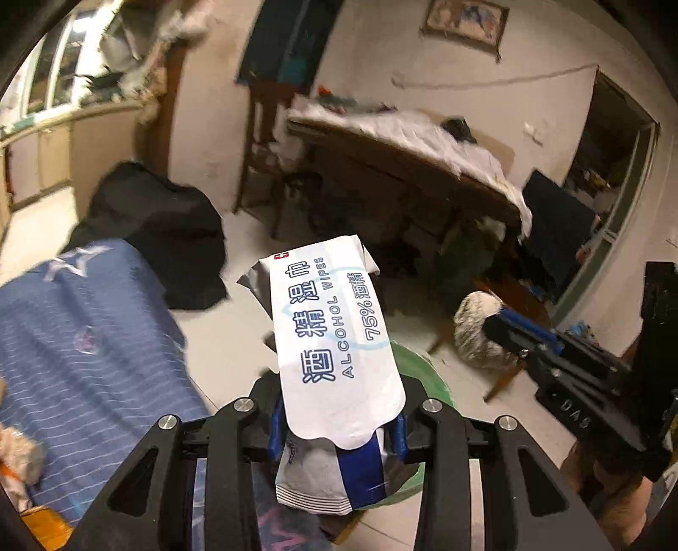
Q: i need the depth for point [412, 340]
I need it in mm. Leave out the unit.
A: 1149
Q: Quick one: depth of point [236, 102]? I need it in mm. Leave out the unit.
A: 1168
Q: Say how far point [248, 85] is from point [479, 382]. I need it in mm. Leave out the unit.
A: 2068
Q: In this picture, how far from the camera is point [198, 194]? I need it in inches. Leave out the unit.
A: 44.7
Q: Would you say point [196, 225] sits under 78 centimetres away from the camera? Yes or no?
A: No.
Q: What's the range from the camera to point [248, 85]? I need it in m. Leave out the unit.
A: 1.140
